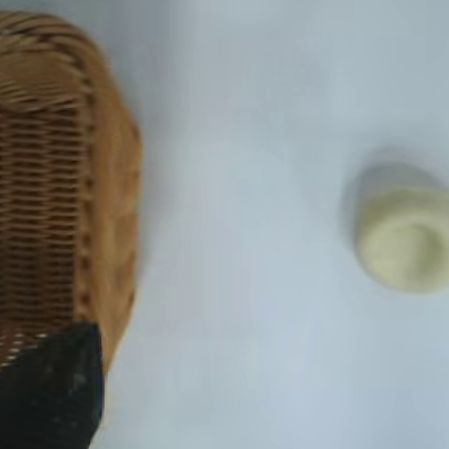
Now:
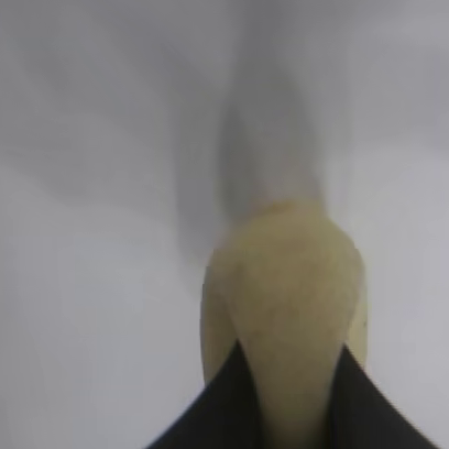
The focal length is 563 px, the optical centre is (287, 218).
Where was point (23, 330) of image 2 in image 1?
[245, 280]
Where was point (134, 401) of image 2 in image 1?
[306, 337]
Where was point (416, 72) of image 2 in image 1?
out of view
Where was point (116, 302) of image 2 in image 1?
[306, 263]
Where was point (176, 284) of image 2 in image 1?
[345, 252]
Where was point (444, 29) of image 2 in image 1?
out of view
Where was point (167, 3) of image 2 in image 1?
[365, 89]
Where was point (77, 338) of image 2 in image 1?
[277, 288]
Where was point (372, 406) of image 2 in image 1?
on the gripper
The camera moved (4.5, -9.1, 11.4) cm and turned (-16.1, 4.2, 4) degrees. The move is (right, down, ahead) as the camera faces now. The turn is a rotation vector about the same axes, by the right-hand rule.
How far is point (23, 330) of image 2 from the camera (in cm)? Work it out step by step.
In image 1: (245, 280)
Lens distortion: small
Without the rotation = (245, 280) rotated by (16.1, -4.2, -4) degrees = (201, 125)
Parallax in y = 125 - 330 = -205 px
Pixels from centre = 125 - 218 = -93 px
Depth = (focal length * move down - pixels from centre * move ahead) / parallax = (563 * (-9.1) - (-93) * 11.4) / (-205) = (-5123.3 - (-1060.2)) / (-205) = -4063.1 / (-205) = 19.8 cm
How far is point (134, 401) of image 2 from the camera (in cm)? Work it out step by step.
In image 1: (306, 337)
Lens distortion: small
Without the rotation = (306, 337) rotated by (16.1, -4.2, -4) degrees = (267, 177)
Parallax in y = 177 - 401 = -224 px
Pixels from centre = 177 - 218 = -41 px
Depth = (focal length * move down - pixels from centre * move ahead) / parallax = (563 * (-9.1) - (-41) * 11.4) / (-224) = (-5123.3 - (-467.4)) / (-224) = -4655.9 / (-224) = 20.8 cm
